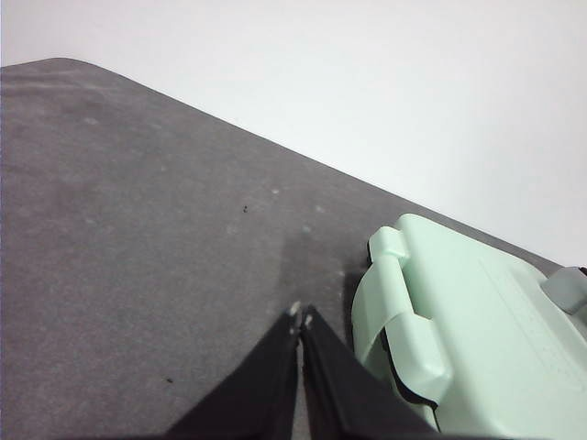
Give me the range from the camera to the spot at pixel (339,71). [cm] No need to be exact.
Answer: 67
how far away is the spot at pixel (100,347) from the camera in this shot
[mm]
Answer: 253
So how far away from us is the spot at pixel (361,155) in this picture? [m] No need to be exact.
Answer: 0.72
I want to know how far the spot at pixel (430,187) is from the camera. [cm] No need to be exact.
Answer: 75
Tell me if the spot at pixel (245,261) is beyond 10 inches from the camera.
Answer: Yes
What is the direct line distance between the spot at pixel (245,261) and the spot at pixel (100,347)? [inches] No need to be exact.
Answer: 6
